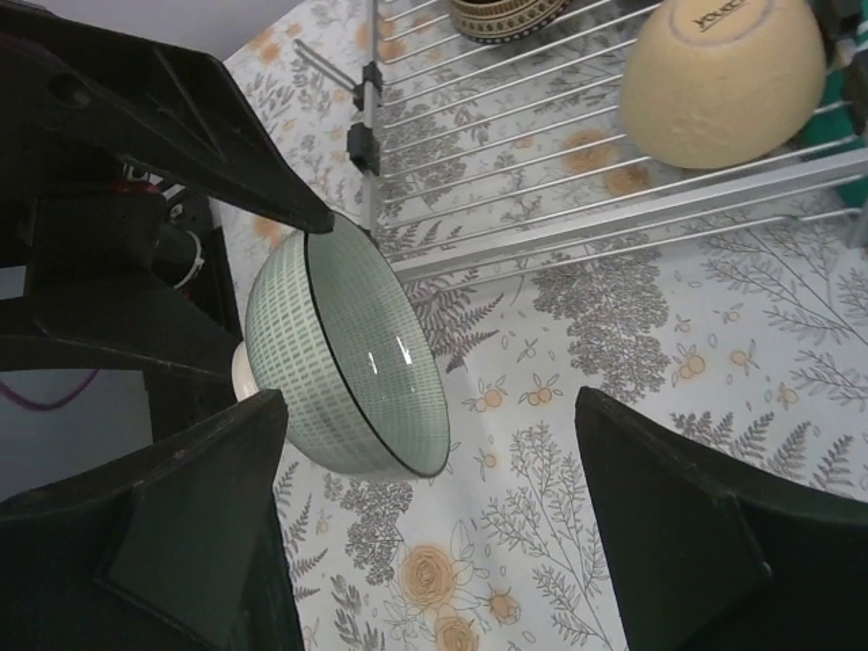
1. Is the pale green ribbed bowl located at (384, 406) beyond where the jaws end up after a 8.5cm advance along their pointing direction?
No
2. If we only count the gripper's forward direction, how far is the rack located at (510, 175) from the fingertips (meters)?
Approx. 0.28m.
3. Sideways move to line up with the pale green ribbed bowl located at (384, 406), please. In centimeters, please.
My estimate is 2cm to the left.
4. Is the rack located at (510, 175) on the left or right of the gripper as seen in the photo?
For the rack located at (510, 175), it's right.
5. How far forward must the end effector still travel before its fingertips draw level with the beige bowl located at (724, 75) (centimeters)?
The beige bowl located at (724, 75) is 19cm ahead.
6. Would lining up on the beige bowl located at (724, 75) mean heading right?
Yes
